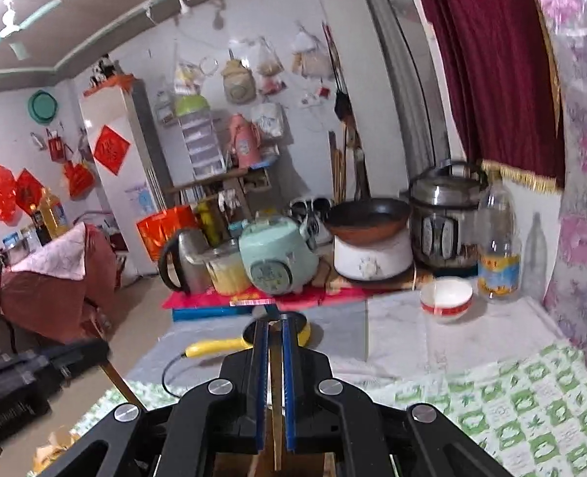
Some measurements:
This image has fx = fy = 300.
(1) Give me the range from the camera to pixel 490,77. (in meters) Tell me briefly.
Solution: Along the camera's viewing axis, pixel 490,77 is 0.585 m out.
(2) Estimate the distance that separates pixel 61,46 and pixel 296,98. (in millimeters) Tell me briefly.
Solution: The distance separating pixel 61,46 and pixel 296,98 is roughly 2032 mm.
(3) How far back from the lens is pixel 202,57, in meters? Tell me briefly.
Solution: In this image, the depth of pixel 202,57 is roughly 2.045 m.
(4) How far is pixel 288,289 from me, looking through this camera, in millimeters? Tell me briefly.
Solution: The estimated depth of pixel 288,289 from the camera is 830 mm.
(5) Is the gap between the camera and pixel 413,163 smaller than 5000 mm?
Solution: yes
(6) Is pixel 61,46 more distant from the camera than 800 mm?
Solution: yes
